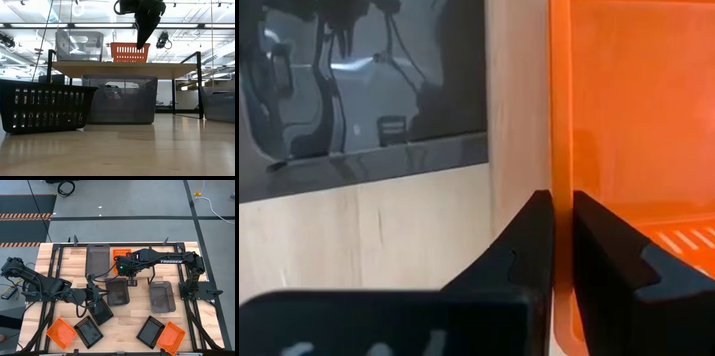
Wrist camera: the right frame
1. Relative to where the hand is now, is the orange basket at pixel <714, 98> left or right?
right
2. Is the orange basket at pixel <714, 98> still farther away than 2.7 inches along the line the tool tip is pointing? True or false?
True.
